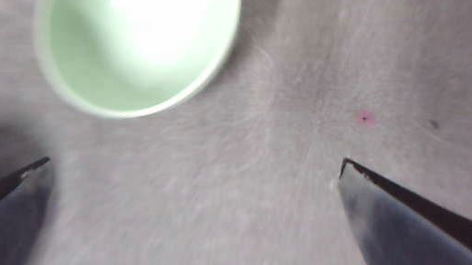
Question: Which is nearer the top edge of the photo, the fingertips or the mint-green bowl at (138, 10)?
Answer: The mint-green bowl at (138, 10) is nearer the top of the photo than the fingertips.

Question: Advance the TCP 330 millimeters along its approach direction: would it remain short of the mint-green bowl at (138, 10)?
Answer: no

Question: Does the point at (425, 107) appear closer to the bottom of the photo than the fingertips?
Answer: No.

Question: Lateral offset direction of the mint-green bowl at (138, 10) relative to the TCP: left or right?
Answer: Left, I think.

